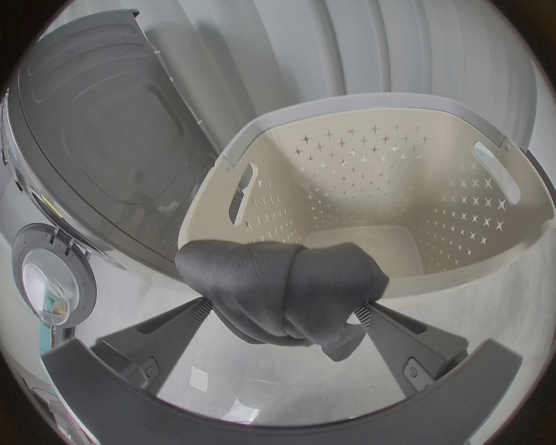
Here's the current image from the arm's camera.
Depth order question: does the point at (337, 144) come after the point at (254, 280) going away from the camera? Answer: yes
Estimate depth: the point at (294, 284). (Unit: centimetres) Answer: 6.6
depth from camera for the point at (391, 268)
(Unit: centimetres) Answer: 34.0
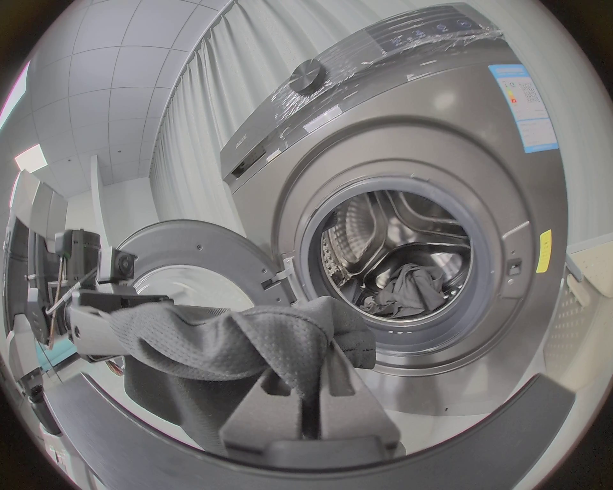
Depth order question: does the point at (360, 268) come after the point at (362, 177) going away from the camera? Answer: yes
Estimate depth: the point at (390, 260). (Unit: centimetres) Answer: 51.6
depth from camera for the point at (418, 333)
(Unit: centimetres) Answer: 27.6
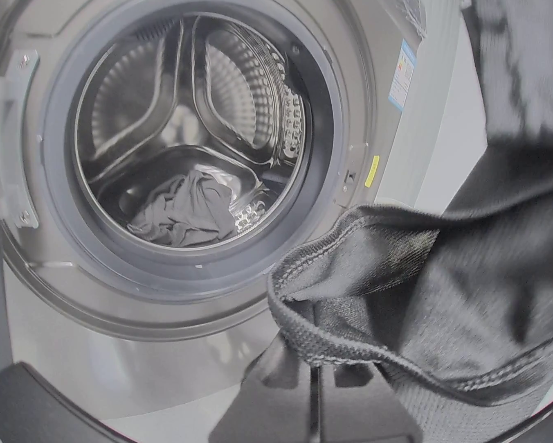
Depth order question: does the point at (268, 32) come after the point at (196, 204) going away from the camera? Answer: no
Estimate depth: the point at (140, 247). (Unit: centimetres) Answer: 25.4
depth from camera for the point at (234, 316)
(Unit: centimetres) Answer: 30.5
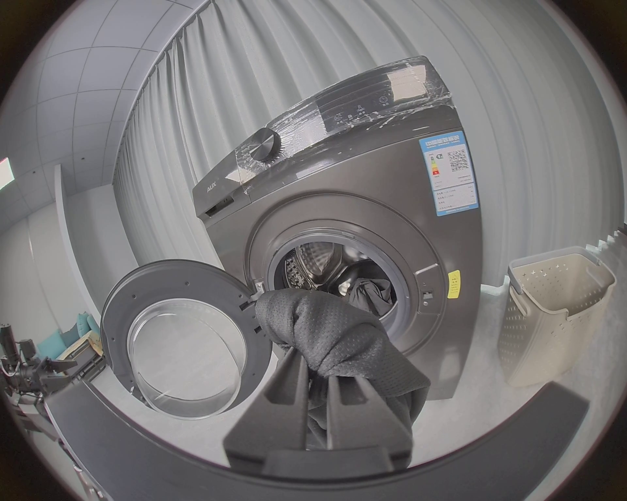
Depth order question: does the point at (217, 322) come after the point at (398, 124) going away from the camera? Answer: yes
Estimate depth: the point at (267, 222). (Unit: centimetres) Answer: 34.9
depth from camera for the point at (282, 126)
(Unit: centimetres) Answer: 25.2
